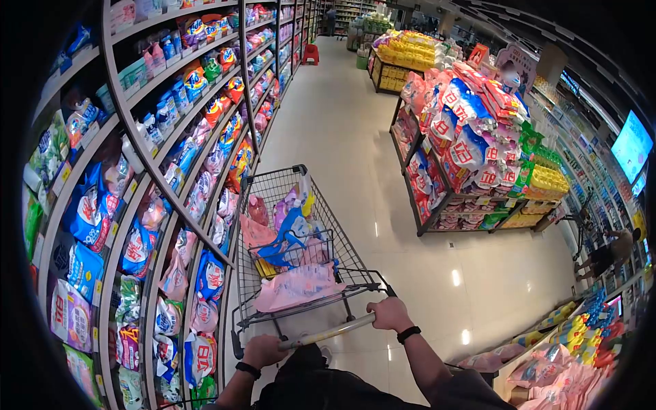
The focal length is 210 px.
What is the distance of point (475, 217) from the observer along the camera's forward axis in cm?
169.2

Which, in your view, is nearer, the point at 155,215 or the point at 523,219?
the point at 155,215

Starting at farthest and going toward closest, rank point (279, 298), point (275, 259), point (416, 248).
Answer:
point (416, 248), point (275, 259), point (279, 298)

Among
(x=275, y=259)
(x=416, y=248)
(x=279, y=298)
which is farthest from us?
(x=416, y=248)

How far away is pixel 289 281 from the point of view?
0.685 metres

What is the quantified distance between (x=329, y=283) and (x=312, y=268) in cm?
9.2

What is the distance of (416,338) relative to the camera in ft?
1.435

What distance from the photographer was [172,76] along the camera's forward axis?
25.41 inches

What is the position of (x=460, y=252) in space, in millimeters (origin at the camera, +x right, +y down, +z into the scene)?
(1210, 527, 1876)

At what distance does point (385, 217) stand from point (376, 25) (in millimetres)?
7038

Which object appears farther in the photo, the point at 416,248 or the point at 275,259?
the point at 416,248

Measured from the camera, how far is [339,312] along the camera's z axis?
134.3cm

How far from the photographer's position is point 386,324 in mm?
503

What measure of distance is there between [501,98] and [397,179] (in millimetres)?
1418

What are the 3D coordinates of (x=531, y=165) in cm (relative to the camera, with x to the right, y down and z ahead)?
(165.7, -31.5, 127.0)

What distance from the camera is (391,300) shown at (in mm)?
534

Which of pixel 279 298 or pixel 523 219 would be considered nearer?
pixel 279 298

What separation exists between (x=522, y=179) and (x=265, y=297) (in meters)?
2.024

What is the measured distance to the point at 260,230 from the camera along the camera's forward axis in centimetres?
100.2

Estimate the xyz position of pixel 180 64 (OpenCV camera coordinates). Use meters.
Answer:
(-0.834, -0.704, 0.649)

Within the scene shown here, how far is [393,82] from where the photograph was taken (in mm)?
3553

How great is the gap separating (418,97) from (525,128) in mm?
1080

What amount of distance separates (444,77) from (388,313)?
216.5 centimetres
